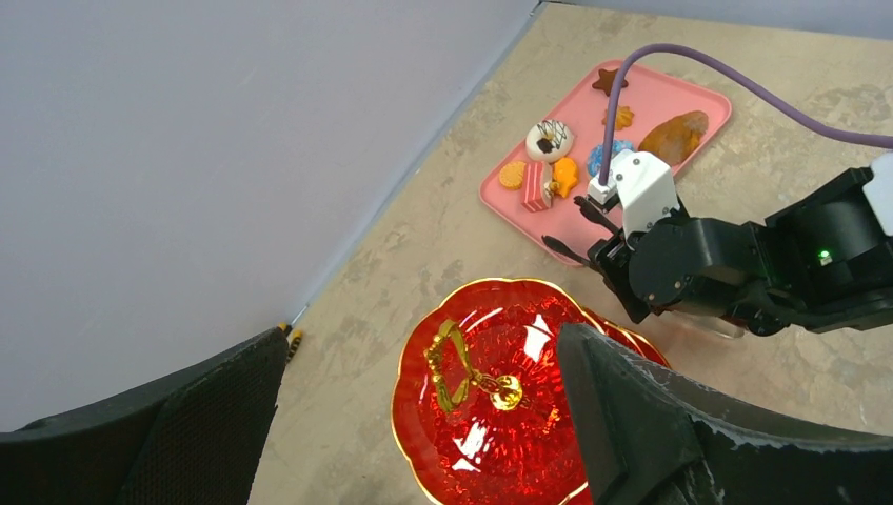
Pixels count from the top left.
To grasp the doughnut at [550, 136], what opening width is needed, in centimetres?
6.7 cm

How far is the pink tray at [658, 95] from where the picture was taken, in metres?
0.639 m

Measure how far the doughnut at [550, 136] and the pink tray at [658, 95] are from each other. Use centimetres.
16.4 cm

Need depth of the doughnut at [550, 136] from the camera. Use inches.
25.5 in

